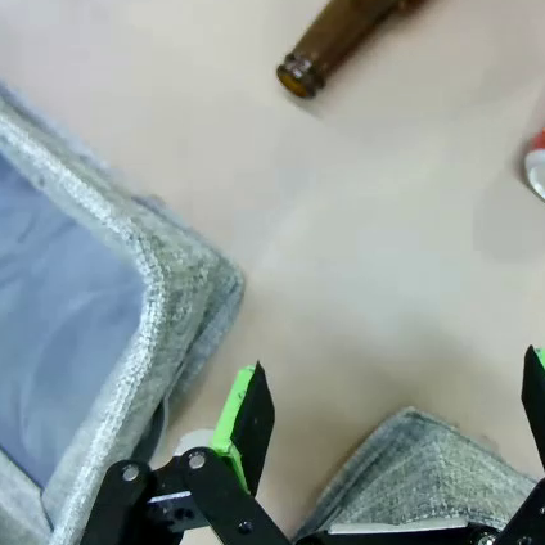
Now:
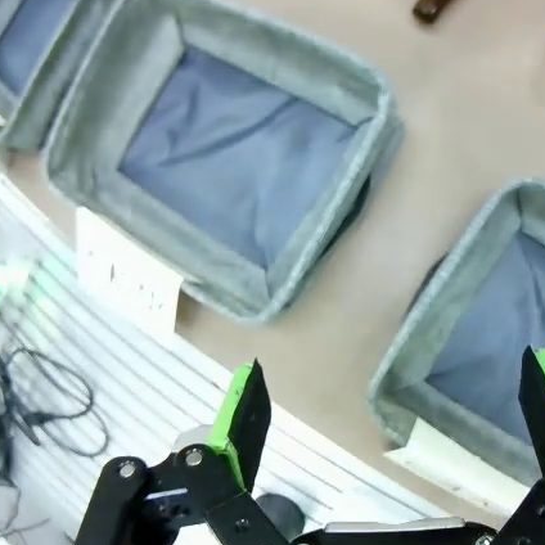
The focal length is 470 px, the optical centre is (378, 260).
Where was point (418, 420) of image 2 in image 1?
out of view
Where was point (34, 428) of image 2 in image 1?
out of view
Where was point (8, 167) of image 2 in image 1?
out of view
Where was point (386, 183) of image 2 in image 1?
[208, 387]
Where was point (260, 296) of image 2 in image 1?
[38, 525]
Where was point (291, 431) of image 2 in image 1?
out of view
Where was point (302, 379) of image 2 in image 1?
out of view
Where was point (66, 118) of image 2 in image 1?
out of view
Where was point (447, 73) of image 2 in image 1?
[331, 190]
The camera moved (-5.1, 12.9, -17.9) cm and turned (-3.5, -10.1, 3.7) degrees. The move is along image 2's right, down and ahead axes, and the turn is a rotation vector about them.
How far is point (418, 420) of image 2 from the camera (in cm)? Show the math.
Match in image 1: out of view, so can't triangulate
Depth by eye ≈ 36.8 cm
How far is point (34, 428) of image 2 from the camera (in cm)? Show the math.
Match in image 1: out of view, so can't triangulate
Depth by eye ≈ 58.1 cm
